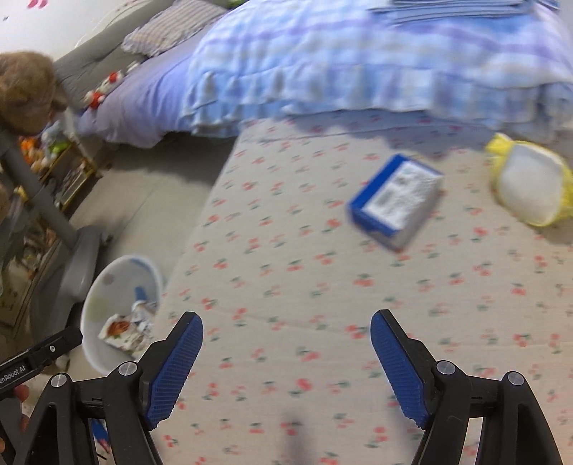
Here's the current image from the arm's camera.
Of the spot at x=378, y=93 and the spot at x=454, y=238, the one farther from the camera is the spot at x=378, y=93.
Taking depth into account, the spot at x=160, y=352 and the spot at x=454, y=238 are 24.0 cm apart.
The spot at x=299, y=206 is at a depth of 27.0 cm.
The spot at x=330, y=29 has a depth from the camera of 24.1 cm.
